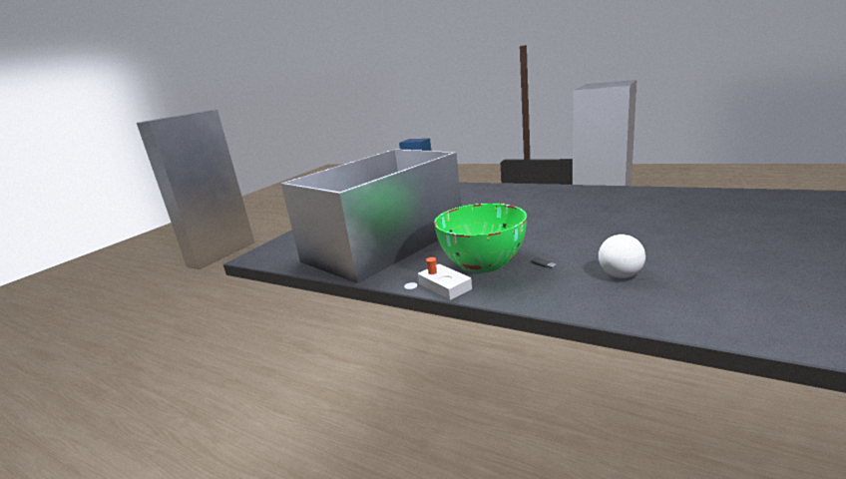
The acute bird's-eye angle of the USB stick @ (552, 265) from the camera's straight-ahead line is 36°.
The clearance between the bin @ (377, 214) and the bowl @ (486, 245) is 68 millimetres.
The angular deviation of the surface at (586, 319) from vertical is 90°.
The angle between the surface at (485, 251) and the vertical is 16°.
